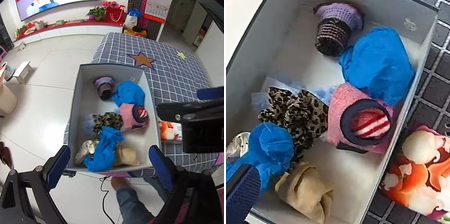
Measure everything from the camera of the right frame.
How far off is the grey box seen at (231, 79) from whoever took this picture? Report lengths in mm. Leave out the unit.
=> 262
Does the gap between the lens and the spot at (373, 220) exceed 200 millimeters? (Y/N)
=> Y
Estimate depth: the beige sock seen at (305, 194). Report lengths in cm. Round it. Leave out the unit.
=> 26
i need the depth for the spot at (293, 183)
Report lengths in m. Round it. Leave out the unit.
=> 0.27
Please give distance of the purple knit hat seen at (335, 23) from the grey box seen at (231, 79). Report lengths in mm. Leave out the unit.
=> 144
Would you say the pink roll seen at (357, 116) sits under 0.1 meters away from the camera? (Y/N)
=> N
